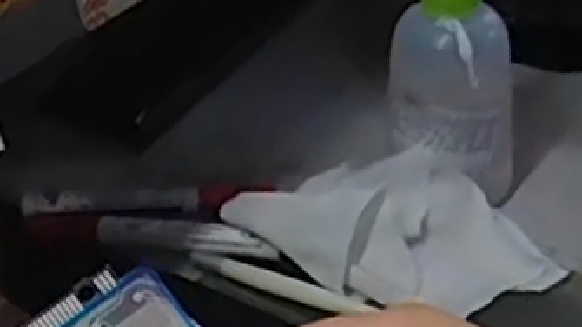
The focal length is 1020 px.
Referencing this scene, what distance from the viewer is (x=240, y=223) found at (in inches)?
20.05

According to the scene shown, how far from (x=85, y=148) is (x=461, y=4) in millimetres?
273

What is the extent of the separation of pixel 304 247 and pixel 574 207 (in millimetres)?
152

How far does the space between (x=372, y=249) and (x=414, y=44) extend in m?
0.10

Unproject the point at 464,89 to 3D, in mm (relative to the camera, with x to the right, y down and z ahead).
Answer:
(83, -35, 504)

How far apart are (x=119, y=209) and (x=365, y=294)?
14.6 cm

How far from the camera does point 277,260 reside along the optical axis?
0.51 metres

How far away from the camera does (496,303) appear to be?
19.58 inches

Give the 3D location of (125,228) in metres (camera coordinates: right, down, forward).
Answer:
(-0.088, 0.035, 0.535)

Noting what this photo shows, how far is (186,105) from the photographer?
2.135 ft

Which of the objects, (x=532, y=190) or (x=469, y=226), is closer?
(x=469, y=226)

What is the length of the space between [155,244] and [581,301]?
0.692 ft

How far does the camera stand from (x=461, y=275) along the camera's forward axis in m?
0.51

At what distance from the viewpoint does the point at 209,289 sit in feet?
1.67

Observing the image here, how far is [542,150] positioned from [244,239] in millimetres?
204

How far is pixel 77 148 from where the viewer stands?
25.76 inches

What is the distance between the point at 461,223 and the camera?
521 mm

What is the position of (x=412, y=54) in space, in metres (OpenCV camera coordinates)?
(0.059, -0.053, 0.514)

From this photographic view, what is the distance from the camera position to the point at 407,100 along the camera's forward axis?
522 millimetres
